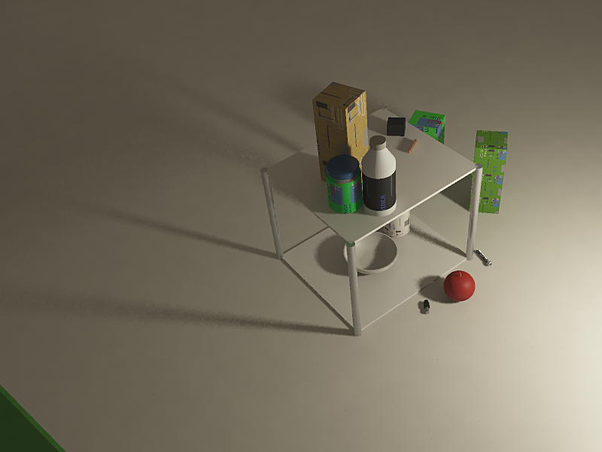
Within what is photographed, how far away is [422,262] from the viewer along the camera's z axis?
1.539m

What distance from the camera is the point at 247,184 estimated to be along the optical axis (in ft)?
5.999

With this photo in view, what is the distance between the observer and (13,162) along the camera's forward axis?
2034 millimetres

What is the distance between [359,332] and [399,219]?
0.313m

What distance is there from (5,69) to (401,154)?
1.795m

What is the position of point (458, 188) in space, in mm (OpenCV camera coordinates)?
(420, -99, 1721)

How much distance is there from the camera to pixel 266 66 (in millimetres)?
2293

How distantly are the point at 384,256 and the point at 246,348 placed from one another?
40.1 cm

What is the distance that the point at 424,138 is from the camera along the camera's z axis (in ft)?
4.712

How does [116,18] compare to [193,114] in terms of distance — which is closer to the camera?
[193,114]

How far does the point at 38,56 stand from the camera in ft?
8.345

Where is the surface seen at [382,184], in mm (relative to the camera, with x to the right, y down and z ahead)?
(153, -77, 1214)

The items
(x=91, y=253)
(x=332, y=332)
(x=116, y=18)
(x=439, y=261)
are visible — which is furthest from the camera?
(x=116, y=18)

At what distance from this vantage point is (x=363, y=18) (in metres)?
2.475

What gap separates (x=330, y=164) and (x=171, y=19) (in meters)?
1.698

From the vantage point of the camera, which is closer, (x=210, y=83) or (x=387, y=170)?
(x=387, y=170)

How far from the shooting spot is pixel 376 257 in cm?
156.1

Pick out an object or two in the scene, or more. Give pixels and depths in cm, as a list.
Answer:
- box [493,168]: 154.2 cm
- bowl [375,253]: 157.1 cm
- block [396,126]: 143.4 cm
